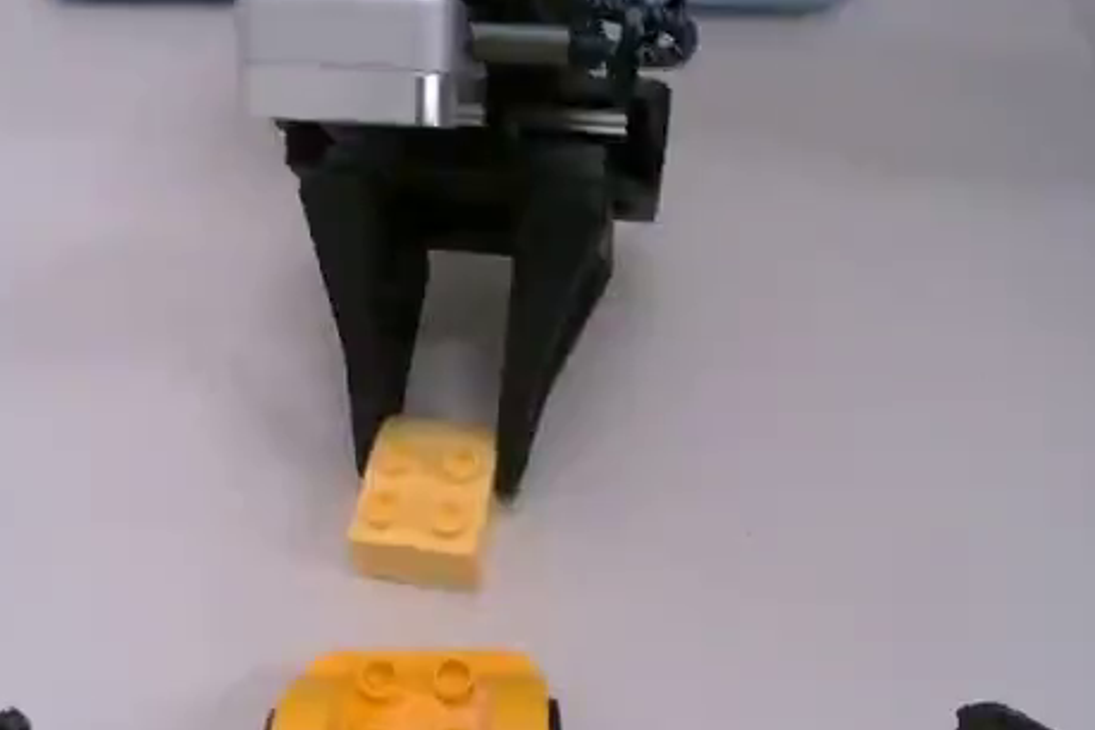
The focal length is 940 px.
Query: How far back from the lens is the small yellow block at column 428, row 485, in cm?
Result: Looks like 23.4 centimeters.
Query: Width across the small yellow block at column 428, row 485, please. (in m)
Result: Just about 0.032 meters.
